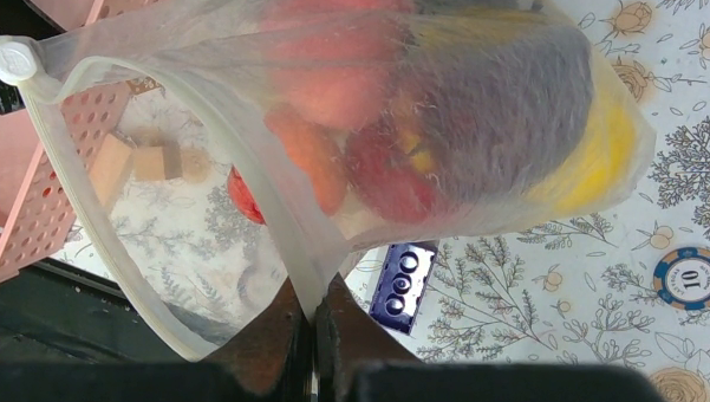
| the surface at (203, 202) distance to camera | 382 mm. |
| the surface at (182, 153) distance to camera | 379 mm. |
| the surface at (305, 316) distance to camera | 105 mm. |
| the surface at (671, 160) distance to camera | 323 mm. |
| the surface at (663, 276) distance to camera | 332 mm. |
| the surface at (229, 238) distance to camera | 383 mm. |
